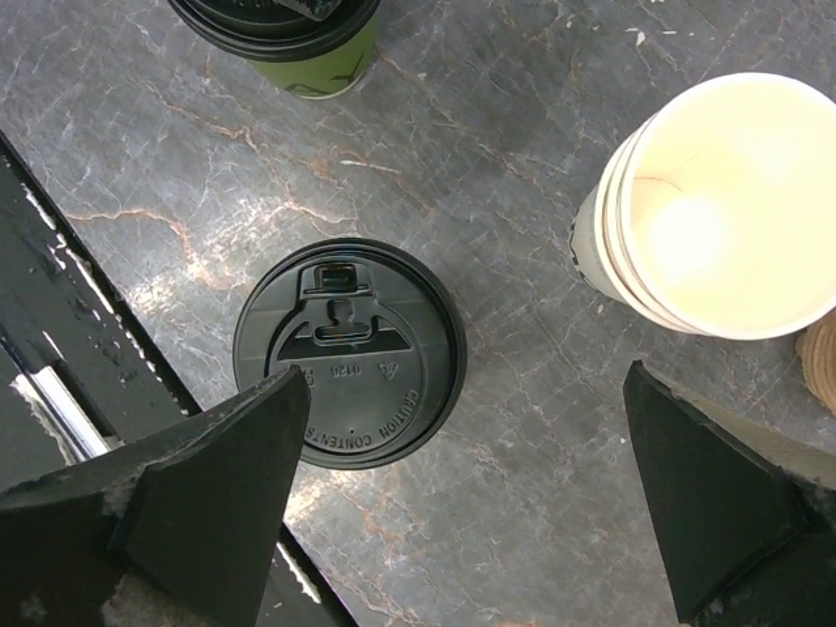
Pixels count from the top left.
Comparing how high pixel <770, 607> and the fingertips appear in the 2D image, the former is lower.
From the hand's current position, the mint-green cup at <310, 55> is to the left.
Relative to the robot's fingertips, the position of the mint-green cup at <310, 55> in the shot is higher.
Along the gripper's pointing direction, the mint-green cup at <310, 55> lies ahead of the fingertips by 141 mm.
